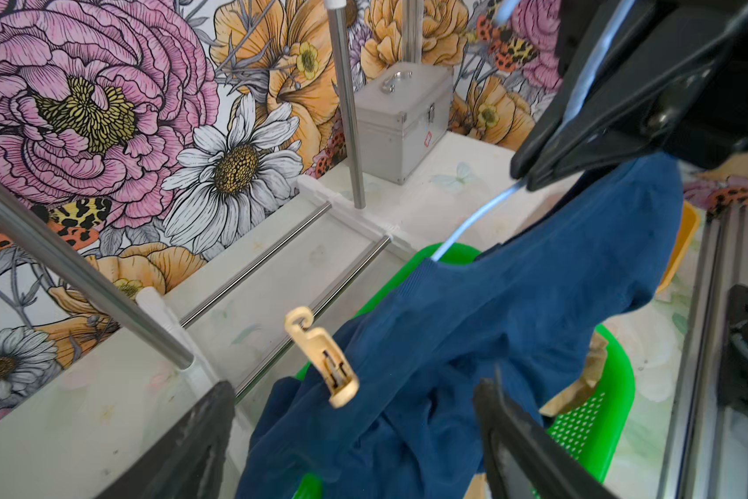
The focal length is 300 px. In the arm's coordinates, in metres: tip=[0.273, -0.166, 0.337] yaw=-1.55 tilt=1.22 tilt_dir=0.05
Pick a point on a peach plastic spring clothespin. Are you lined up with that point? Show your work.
Peach plastic spring clothespin: pixel (345, 383)
Spot straight below the gripper: (384, 476)
Offset right in the picture ≈ -0.013 m
Offset up in the picture ≈ 0.023 m
Picture right, in the arm's axes = (cos(yaw), sin(yaw)) = (cos(-1.55), sin(-1.55)) = (0.021, -1.000)
Picture up, in the arm's axes = (-sin(yaw), cos(yaw)) = (1.000, 0.021)
Move = offset right · picture right + offset up · picture up = -0.013 · (0.021, -1.000) + 0.023 · (1.000, 0.021) = (0.023, 0.013) m
Goal = tip + move = (0.273, -0.166) + (0.023, 0.013) = (0.296, -0.153) m
Distance to move = √(0.023² + 0.013²) = 0.026 m
Lined up (within 0.02 m)? 0.026 ≥ 0.02, so no
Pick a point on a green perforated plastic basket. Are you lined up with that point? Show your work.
Green perforated plastic basket: pixel (588, 429)
Spot straight below the gripper: (384, 476)
Offset right in the picture ≈ 0.201 m
Offset up in the picture ≈ 0.034 m
Picture right, in the arm's axes = (cos(yaw), sin(yaw)) = (cos(-1.55), sin(-1.55)) = (0.021, -1.000)
Picture up, in the arm's axes = (-sin(yaw), cos(yaw)) = (1.000, 0.021)
Move = offset right · picture right + offset up · picture up = 0.201 · (0.021, -1.000) + 0.034 · (1.000, 0.021) = (0.038, -0.200) m
Goal = tip + move = (0.273, -0.166) + (0.038, -0.200) = (0.311, -0.366) m
Distance to move = √(0.038² + (-0.200)²) = 0.204 m
Lined up (within 0.02 m)? 0.204 ≥ 0.02, so no
